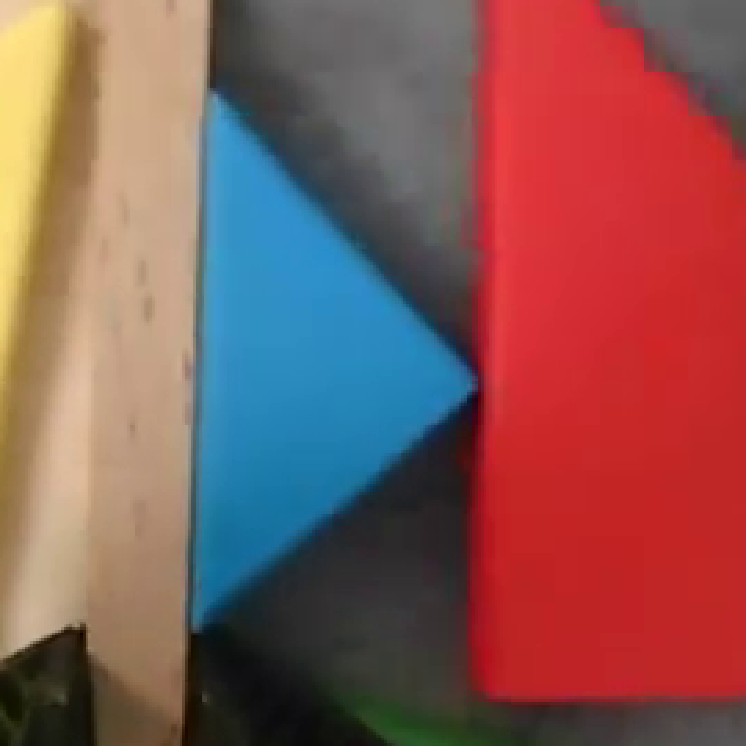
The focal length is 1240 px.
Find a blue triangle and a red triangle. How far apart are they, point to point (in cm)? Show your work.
Blue triangle: pixel (321, 385), depth ≈ 10.9 cm
Red triangle: pixel (739, 495), depth ≈ 11.0 cm
Difference across the image ≈ 3.8 cm
Depth difference = 11.0 - 10.9 = 0.1 cm
Total distance = √(difference across the image² + depth difference²) = √(3.8² + 0.1²) = 3.8 cm
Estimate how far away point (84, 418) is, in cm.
11.8
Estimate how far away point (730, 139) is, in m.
0.11
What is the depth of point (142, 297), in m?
0.11
